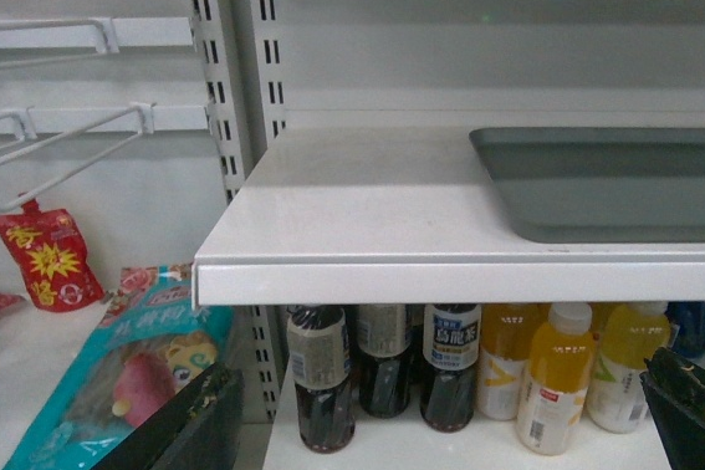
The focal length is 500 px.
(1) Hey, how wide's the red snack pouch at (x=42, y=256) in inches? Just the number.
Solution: 3.7
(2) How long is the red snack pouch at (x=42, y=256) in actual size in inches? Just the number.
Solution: 6.2
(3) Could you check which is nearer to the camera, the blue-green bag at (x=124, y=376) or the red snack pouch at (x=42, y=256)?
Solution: blue-green bag
